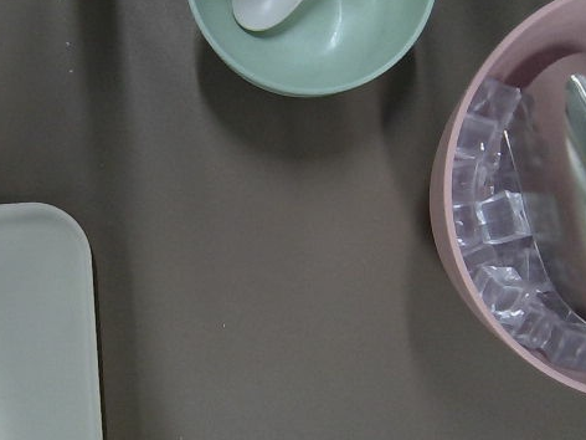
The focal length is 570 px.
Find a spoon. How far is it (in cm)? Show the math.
Pixel: (570, 183)
Edge pixels: (567, 56), (567, 303)
Span in pixels = 303 − 56 = 247 px
Actual span ≈ 12.8 cm
Distance from the camera = focal length × actual span / span in pixels = 570 × 12.8 / 247 = 29.5 cm
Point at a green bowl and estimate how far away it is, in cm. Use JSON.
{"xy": [364, 13], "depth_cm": 34.4}
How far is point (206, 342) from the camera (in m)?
0.358
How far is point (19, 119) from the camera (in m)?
0.357
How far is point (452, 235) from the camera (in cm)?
26.6
